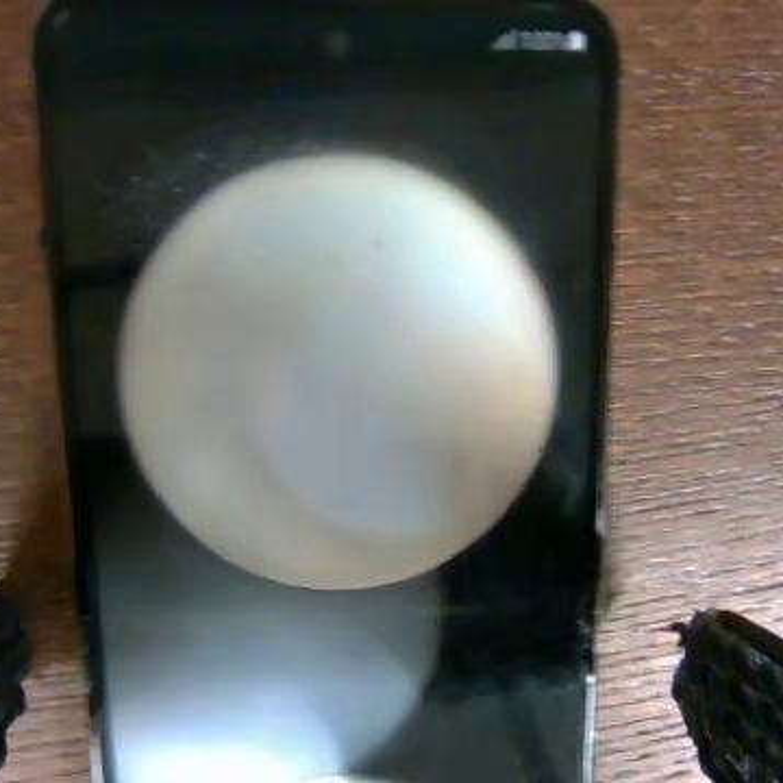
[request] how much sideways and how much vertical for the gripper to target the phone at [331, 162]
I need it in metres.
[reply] 0.004 to the left / 0.059 up
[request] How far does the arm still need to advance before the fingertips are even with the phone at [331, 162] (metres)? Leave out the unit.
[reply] 0.024
